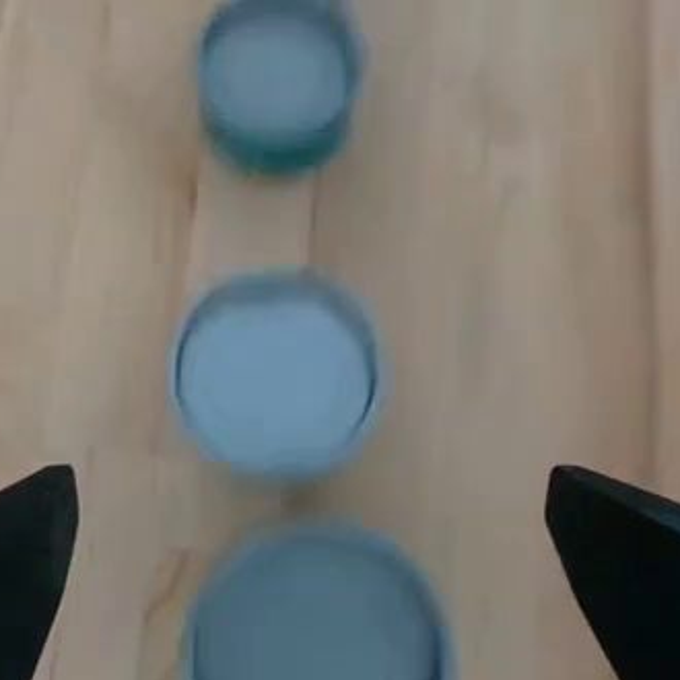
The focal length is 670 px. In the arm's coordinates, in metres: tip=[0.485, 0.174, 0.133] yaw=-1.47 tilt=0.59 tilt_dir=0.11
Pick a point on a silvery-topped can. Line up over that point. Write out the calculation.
Silvery-topped can: at (279, 71)
Where the gripper would land: (291, 513)
Gap right in the image ≈ -0.003 m
Gap up in the image ≈ 0.160 m
Image right, in the arm's axes = (cos(yaw), sin(yaw)) = (cos(-1.47), sin(-1.47)) = (0.101, -0.995)
Image up, in the arm's axes = (-sin(yaw), cos(yaw)) = (0.995, 0.101)
Move = gap right × image right + gap up × image up = -0.003 × (0.101, -0.995) + 0.160 × (0.995, 0.101) = (0.159, 0.019) m
Goal = tip + move = (0.485, 0.174) + (0.159, 0.019) = (0.644, 0.193) m
Distance to move = √(0.159² + 0.019²) = 0.160 m
Lined up before the move (within 0.02 m)? 0.160 ≥ 0.02, so no
